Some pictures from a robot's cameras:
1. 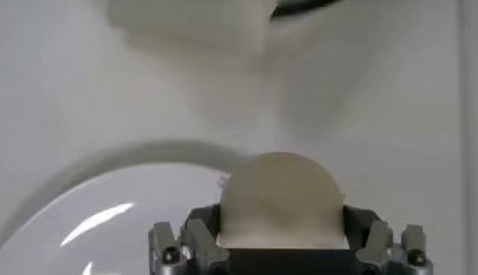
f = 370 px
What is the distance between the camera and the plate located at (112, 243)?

14.1 in

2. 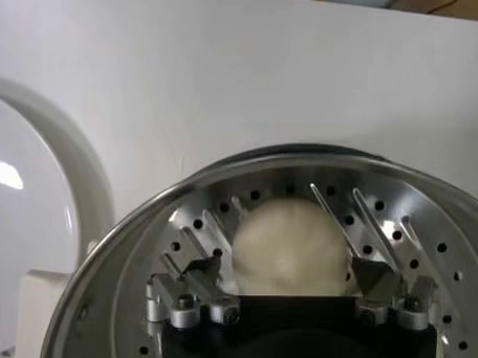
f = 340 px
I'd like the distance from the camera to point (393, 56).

13.8 in

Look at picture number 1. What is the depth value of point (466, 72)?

17.4 in

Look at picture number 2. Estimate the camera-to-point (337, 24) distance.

13.9 in

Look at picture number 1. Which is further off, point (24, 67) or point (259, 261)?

point (24, 67)

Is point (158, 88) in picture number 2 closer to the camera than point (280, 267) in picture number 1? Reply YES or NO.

NO

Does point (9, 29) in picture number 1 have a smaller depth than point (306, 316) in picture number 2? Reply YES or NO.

NO

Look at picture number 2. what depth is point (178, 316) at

5.6 in

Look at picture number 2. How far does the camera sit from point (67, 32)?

15.1 in

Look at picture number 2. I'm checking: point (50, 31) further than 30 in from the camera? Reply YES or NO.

NO

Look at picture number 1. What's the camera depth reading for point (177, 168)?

14.4 in

